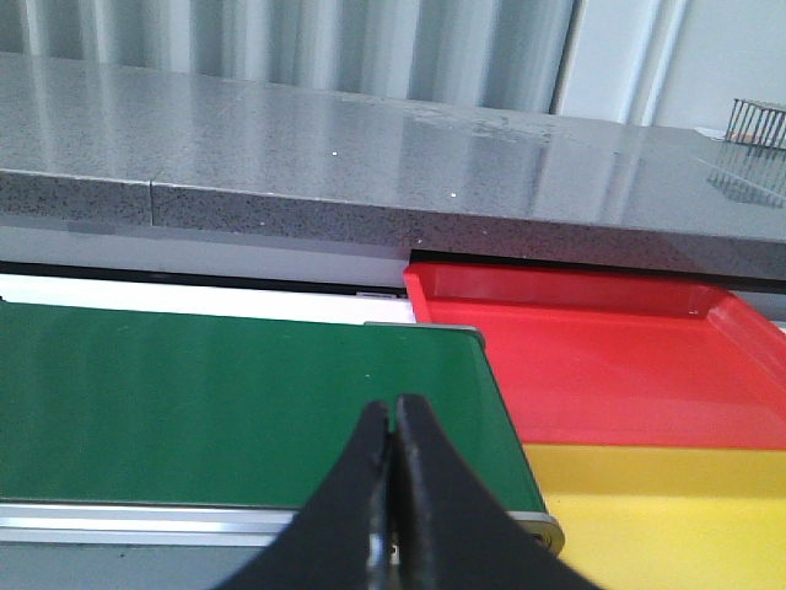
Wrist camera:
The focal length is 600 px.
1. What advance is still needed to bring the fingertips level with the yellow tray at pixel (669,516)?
About 189 millimeters, forward only.
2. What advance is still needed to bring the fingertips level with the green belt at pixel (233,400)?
About 164 millimeters, forward only.
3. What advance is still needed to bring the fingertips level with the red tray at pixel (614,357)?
About 364 millimeters, forward only.
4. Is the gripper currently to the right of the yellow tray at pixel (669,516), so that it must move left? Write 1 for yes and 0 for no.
0
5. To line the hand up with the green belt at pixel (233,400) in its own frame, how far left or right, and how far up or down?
In the gripper's frame, pointing the fingers straight at the green belt at pixel (233,400) calls for a shift of 82 millimeters left and 91 millimeters down.
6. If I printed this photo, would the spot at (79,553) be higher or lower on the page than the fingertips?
In the photo, the spot at (79,553) appears lower than the fingertips.
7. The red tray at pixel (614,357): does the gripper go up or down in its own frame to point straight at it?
To aim directly at the red tray at pixel (614,357), the end effector must shift, in its own frame, down.
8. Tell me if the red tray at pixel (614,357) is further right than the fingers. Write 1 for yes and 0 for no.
1
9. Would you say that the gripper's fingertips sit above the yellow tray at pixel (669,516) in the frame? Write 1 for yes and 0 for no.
1.
